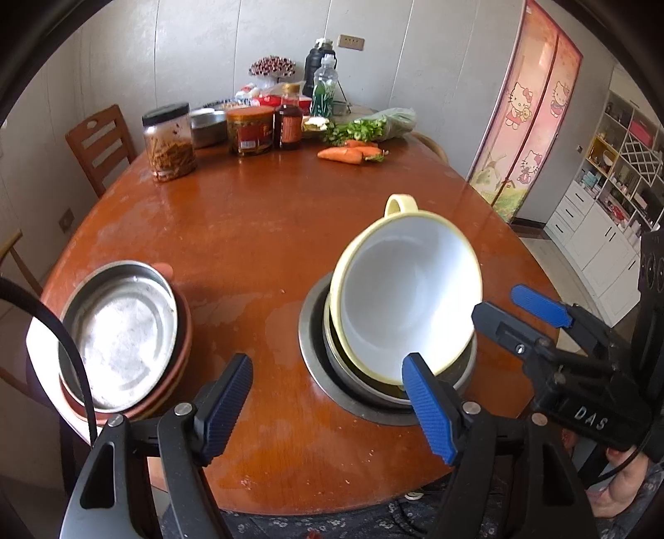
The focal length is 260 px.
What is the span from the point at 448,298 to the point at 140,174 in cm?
60.0

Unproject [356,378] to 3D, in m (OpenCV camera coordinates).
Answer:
(0.017, 0.054, 0.150)

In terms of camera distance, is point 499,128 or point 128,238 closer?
point 128,238

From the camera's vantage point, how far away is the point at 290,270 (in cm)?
27.5

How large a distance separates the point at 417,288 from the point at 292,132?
450mm

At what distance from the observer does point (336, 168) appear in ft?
1.491

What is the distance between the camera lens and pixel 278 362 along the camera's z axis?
0.207 metres

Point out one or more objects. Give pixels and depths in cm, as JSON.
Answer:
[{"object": "table", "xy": [270, 232], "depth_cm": 31.0}, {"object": "yellow-rimmed bowl", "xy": [409, 299], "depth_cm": 19.0}]

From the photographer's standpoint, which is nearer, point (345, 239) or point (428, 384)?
point (428, 384)

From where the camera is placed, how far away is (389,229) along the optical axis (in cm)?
15.1

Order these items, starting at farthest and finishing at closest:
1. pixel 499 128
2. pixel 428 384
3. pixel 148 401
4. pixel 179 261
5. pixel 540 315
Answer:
pixel 499 128, pixel 179 261, pixel 540 315, pixel 148 401, pixel 428 384

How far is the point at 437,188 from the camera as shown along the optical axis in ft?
1.561

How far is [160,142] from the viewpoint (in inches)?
12.47

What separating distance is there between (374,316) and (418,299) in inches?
1.53

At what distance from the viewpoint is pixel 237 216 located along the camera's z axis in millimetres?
325

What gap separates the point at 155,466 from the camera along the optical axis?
0.425 ft

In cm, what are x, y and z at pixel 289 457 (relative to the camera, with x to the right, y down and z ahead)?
(-3.0, 12.5, 15.9)

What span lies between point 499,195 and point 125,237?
240.8 cm
